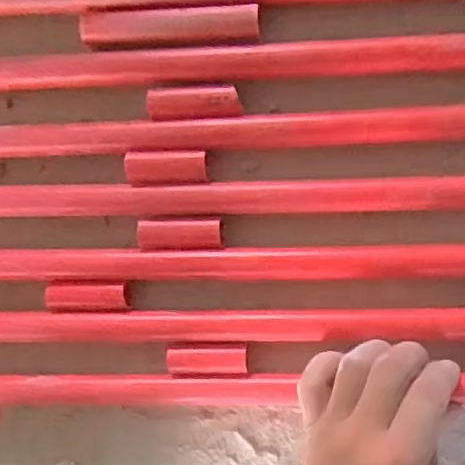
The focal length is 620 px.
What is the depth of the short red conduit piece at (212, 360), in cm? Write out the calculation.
Endpoints: (165, 360), (247, 360)
Actual size ~ 5.5 cm
Size in pixels = 247 - 165 = 82 px
Distance = focal length * actual size / size in pixels = 620 * 5.5 / 82 = 41.6 cm
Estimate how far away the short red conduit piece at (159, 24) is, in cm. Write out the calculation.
Endpoints: (79, 31), (258, 22)
Actual size ~ 11.4 cm
Size in pixels = sqrt((258 - 79)**2 + (31 - 22)**2) = 179 px
Distance = focal length * actual size / size in pixels = 620 * 11.4 / 179 = 39.5 cm
